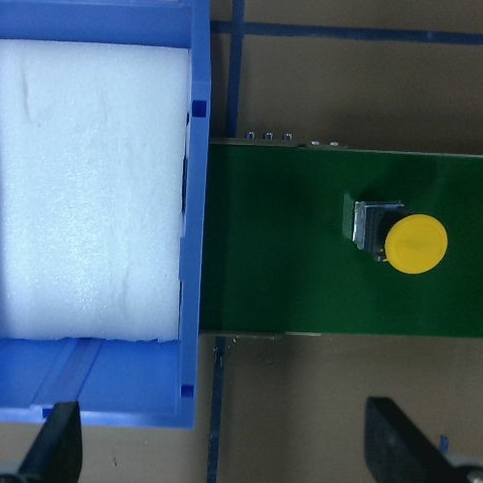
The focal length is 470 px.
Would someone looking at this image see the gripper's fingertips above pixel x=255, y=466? yes
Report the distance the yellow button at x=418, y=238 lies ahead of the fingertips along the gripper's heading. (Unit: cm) 14.3
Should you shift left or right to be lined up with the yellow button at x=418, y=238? right
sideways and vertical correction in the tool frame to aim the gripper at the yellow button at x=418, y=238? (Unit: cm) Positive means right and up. (13.6, 4.4)
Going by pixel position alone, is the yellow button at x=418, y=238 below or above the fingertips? above
